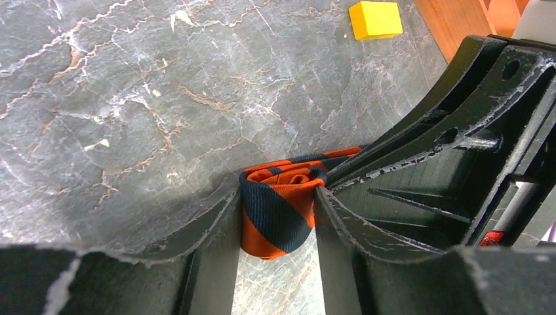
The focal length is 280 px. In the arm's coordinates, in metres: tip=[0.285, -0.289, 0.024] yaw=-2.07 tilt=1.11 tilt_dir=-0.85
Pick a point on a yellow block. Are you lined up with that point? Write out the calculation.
Yellow block: pixel (375, 16)
Going straight down, the gripper lands at: (263, 193)
Error right in the image ~ 0.089 m
Error up in the image ~ 0.134 m
Image right, in the arm's axes = (cos(yaw), sin(yaw)) = (cos(-2.07), sin(-2.07)) = (-0.479, -0.878)
Image up, in the arm's axes = (-sin(yaw), cos(yaw)) = (0.878, -0.479)
Move = error right * image right + error up * image up = 0.089 * (-0.479, -0.878) + 0.134 * (0.878, -0.479) = (0.075, -0.142) m
New position = tip + move = (0.285, -0.289) + (0.075, -0.142) = (0.360, -0.431) m
Length of the move = sqrt(0.075**2 + (-0.142)**2) = 0.161 m
Lined up (within 0.02 m)? 0.161 >= 0.02, so no
